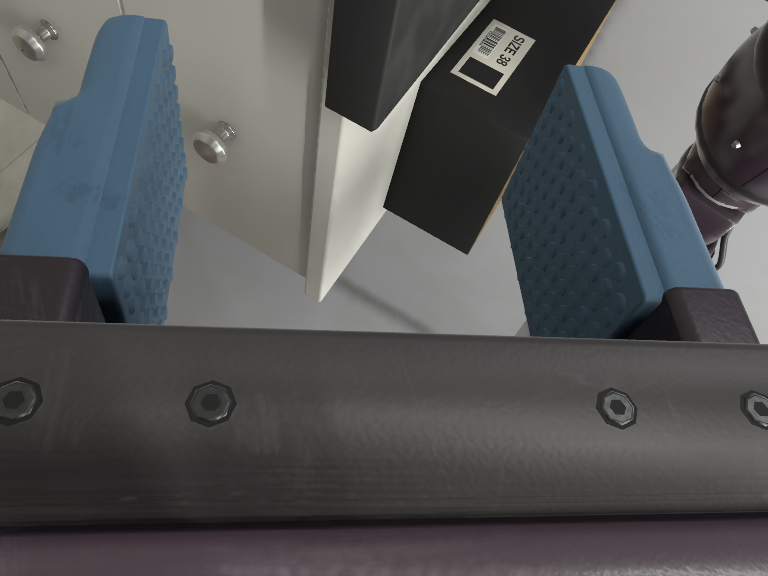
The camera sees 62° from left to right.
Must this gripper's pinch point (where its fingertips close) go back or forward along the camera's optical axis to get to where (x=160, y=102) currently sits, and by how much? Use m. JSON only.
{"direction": "back", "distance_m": 0.024}

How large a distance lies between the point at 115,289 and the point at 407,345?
38 millimetres

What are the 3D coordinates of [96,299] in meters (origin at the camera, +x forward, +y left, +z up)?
(0.081, 0.036, -0.001)

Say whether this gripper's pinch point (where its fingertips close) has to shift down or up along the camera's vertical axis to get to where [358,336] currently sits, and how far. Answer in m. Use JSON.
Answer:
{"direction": "down", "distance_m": 0.038}

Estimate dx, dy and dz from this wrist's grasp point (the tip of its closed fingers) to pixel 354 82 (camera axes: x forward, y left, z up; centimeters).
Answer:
(24.9, 1.3, 8.8)

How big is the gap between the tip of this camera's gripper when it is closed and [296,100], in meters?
0.38

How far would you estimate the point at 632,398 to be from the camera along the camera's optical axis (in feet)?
0.23

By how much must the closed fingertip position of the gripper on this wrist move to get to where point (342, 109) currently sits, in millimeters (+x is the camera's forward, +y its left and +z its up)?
(273, 22, 79)

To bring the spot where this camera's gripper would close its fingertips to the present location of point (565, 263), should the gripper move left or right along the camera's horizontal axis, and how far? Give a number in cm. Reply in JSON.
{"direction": "right", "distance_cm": 3.7}

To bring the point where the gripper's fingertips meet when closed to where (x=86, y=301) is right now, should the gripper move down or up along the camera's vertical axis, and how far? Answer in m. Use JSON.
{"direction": "down", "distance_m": 0.034}

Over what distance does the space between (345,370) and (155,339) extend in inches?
0.78

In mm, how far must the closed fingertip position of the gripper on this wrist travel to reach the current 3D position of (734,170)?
412

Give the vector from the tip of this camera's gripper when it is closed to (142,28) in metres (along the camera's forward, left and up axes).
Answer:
(-0.024, 0.034, 0.009)

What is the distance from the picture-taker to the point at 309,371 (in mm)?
66

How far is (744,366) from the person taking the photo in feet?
0.25

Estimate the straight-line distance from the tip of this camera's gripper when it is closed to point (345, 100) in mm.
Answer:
278

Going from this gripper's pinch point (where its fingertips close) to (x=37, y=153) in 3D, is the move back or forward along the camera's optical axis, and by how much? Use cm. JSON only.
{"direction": "back", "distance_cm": 4.2}

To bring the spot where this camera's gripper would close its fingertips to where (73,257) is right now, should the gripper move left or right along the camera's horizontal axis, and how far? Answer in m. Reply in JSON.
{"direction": "left", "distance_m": 0.033}

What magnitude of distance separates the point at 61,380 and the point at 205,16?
18.37 inches

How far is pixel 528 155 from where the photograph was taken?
132mm
